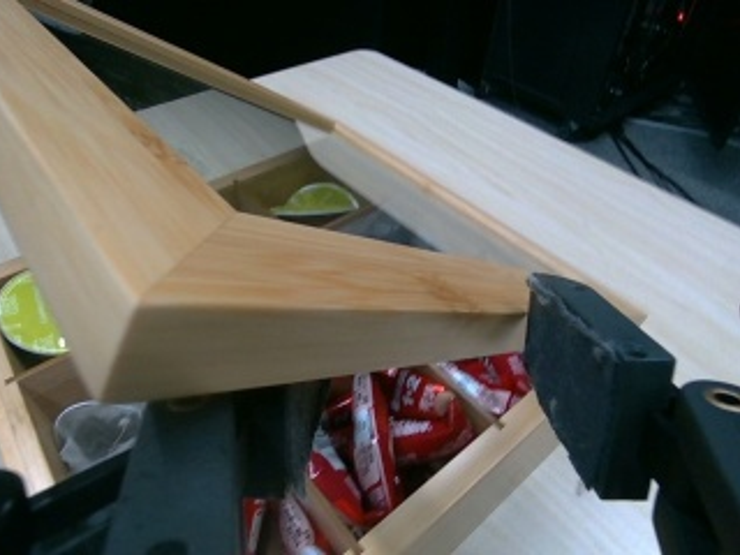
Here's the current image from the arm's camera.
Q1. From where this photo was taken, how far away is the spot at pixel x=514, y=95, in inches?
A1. Its depth is about 69.8 in.

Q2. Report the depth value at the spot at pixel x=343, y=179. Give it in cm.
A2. 31.3 cm.

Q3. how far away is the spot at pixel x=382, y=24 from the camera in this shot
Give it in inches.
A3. It's about 64.1 in away.

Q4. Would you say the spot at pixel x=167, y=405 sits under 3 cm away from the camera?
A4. no

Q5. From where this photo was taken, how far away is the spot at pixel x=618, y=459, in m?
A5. Depth: 0.071 m.

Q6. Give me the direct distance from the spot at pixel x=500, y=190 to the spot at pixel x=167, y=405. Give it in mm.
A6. About 403 mm, straight-line.

